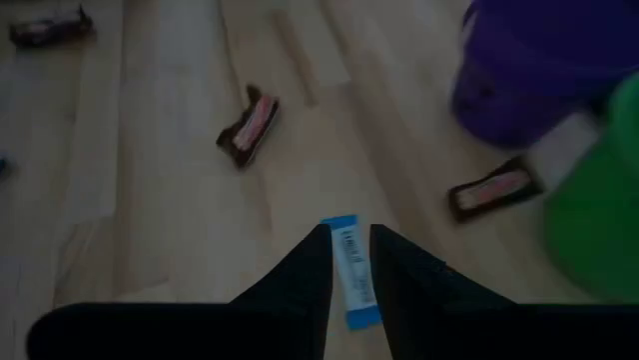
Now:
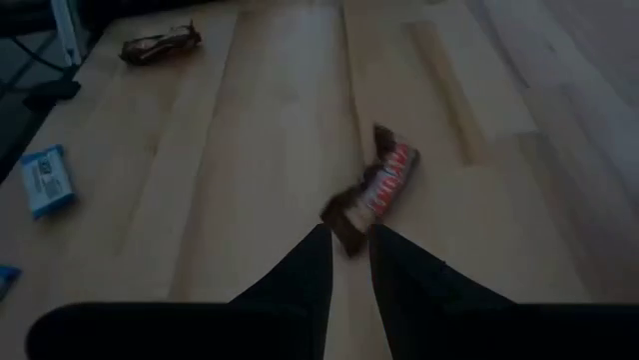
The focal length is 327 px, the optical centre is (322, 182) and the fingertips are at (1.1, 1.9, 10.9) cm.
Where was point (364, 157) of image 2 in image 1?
[243, 103]
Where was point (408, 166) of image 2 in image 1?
[271, 109]
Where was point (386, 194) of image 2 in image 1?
[258, 126]
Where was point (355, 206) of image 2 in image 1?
[238, 135]
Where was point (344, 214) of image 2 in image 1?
[232, 141]
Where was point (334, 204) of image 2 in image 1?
[225, 135]
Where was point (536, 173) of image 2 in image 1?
[349, 106]
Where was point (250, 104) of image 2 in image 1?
[151, 76]
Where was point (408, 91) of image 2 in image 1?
[270, 60]
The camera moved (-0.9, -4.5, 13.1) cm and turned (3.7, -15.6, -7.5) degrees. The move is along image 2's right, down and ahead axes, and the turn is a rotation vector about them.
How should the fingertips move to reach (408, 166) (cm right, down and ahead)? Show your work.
Same point in image 1: (271, 109)
Lens distortion: small
Corrected for the turn = (271, 109) rotated by (-3.7, 15.6, 7.5) degrees = (369, 131)
Shift in x = 369 − 408 = -39 px
Pixels from centre = 369 − 322 = 47 px
Depth = (focal length × move right − pixels from centre × move ahead) / shift = (327 × (-0.9) − 47 × 13.1) / (-39) = (-294.3 − 615.7) / (-39) = -910 / (-39) = 23.3 cm
Right of the camera = (x − centre x) × depth / focal length = (408 − 322) × 23.3 / 327 = 6.1 cm
Down from the camera = (y − centre y) × depth / focal length = (166 − 182) × 23.3 / 327 = -1.1 cm
From the fingertips = (right, down, depth) − fingertips = (6.1, -1.1, 23.3) − (1.1, 1.9, 10.9) = (5.0, -3.0, 12.4) cm
Between the fingers? no
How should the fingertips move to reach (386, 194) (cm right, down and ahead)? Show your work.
Same point in image 1: (258, 126)
Lens distortion: small
Corrected for the turn = (258, 126) rotated by (-3.7, 15.6, 7.5) degrees = (354, 146)
Shift in y = 146 − 194 = -48 px
Pixels from centre = 146 − 182 = -36 px
Depth = (focal length × move down − pixels from centre × move ahead) / shift = (327 × (-4.5) − (-36) × 13.1) / (-48) = (-1471.5 − (-471.6)) / (-48) = -999.9 / (-48) = 20.8 cm
Right of the camera = (x − centre x) × depth / focal length = (386 − 322) × 20.8 / 327 = 4.1 cm
Down from the camera = (y − centre y) × depth / focal length = (194 − 182) × 20.8 / 327 = 0.8 cm
From the fingertips = (right, down, depth) − fingertips = (4.1, 0.8, 20.8) − (1.1, 1.9, 10.9) = (3.0, -1.1, 9.9) cm
Between the fingers? no
